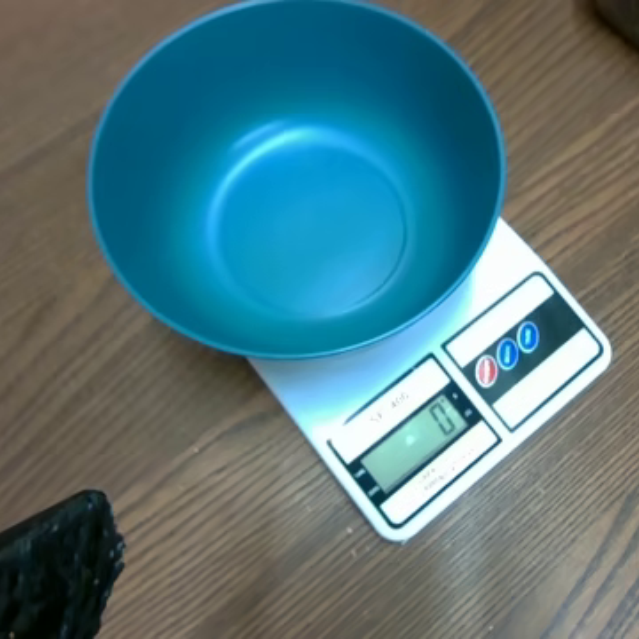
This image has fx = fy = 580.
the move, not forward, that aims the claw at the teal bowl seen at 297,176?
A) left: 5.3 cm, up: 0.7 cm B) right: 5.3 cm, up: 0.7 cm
A) left: 5.3 cm, up: 0.7 cm
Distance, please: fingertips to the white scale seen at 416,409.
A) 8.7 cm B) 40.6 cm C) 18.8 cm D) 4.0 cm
C) 18.8 cm
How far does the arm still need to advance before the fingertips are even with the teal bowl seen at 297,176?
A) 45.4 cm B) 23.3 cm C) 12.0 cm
B) 23.3 cm
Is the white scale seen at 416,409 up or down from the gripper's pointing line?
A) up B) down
B) down
